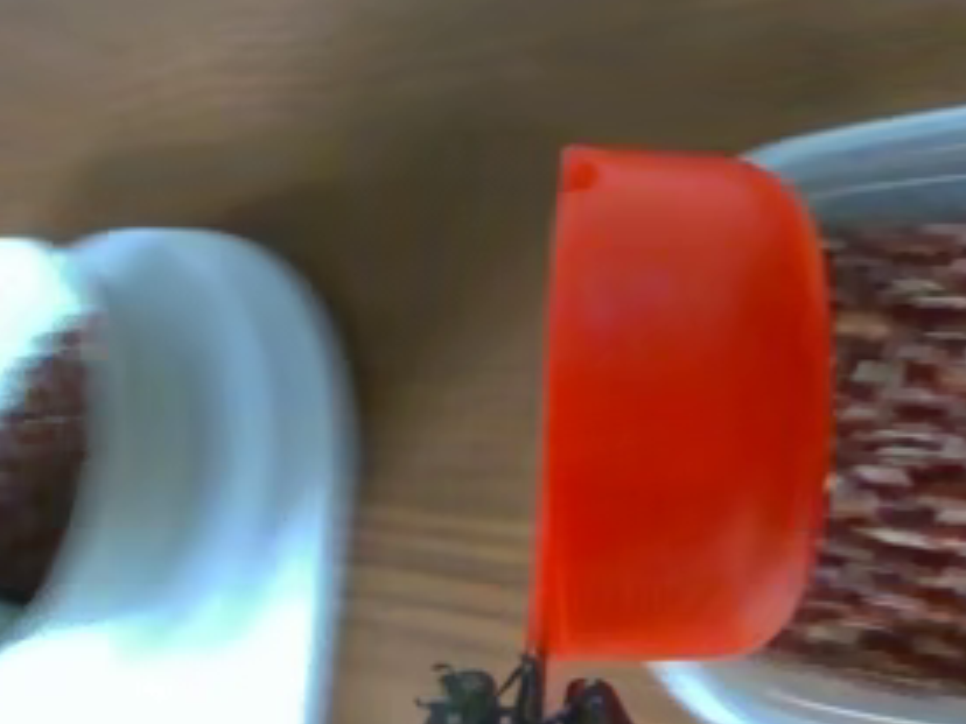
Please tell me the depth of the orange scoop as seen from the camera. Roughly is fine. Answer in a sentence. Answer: The orange scoop lies at roughly 10 centimetres from the camera.
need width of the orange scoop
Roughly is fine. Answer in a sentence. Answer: The breadth of the orange scoop is about 3 centimetres.
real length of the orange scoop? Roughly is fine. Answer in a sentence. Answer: In the real world, the longest dimension of the orange scoop is about 5 centimetres.
